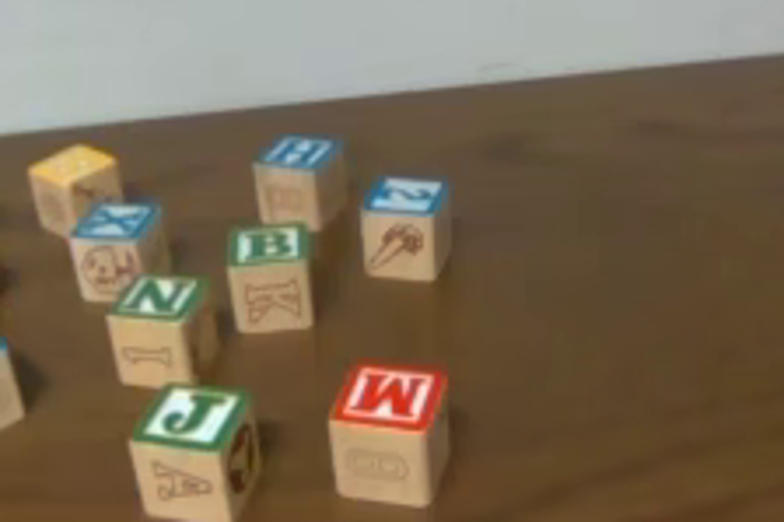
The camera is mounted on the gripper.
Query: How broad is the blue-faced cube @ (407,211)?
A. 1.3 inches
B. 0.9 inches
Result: A
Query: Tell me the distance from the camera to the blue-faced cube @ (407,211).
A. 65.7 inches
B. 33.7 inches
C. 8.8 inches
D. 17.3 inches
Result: D
